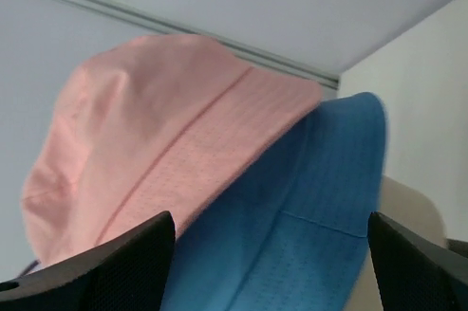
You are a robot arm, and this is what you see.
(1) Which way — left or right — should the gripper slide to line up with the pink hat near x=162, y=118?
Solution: Left
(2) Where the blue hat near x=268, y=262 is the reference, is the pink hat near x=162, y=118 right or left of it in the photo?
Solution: Left
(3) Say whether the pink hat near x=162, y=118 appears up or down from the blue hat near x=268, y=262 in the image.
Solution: Up
